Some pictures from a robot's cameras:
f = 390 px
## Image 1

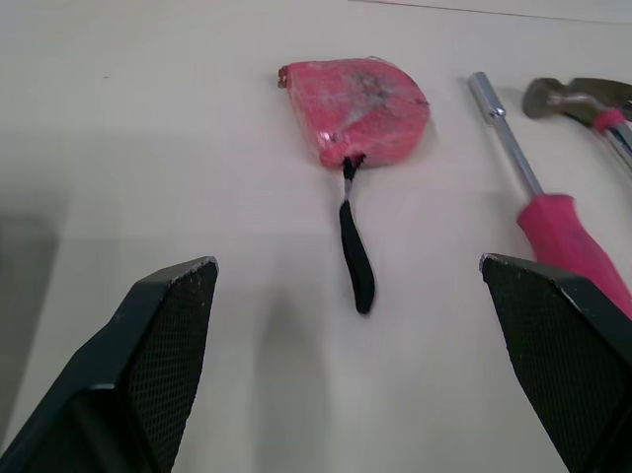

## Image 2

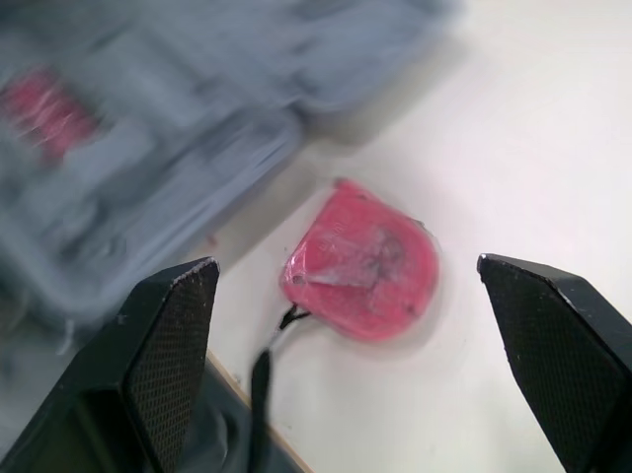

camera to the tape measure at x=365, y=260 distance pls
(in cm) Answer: around 15.9 cm
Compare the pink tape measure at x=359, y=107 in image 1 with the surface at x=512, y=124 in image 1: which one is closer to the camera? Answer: the pink tape measure at x=359, y=107 in image 1
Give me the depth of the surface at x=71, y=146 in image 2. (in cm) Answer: around 16.4 cm
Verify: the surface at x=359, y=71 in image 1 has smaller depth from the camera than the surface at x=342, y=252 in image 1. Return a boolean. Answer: false
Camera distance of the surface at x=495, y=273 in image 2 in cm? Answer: around 9.3 cm
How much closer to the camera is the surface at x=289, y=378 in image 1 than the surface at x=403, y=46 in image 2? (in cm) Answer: 8.4 cm
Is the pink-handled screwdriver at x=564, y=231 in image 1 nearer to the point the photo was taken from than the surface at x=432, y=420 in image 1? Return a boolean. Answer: false
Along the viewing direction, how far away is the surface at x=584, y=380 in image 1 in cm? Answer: around 6.4 cm
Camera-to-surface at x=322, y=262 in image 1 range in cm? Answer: around 14.0 cm
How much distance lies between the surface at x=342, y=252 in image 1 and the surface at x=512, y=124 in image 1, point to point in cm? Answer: around 11.8 cm
